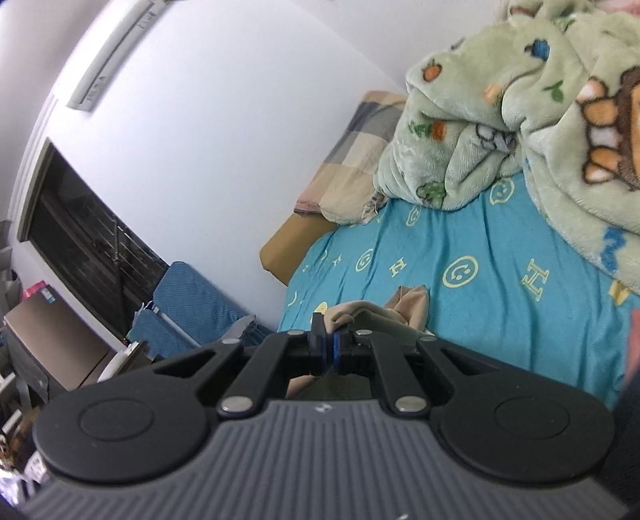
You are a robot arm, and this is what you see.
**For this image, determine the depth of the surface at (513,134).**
Roughly 42.1 centimetres from the viewpoint.

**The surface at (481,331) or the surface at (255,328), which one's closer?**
Looks like the surface at (481,331).

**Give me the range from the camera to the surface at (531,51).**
The surface at (531,51) sits about 30.9 centimetres away.

